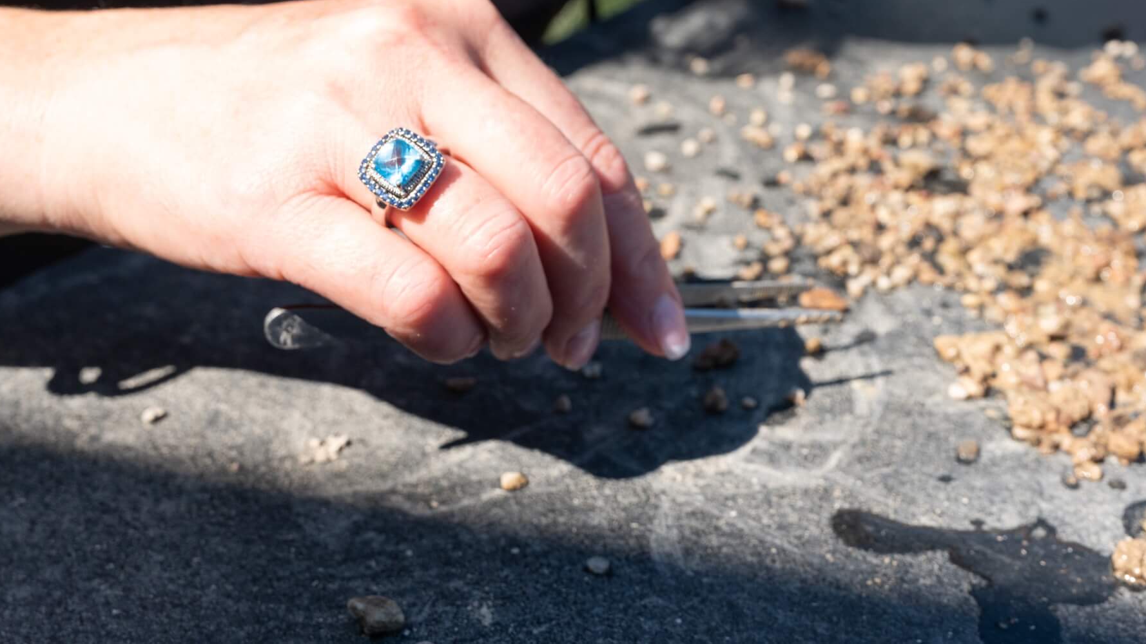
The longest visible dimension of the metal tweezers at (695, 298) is 143 millimetres.
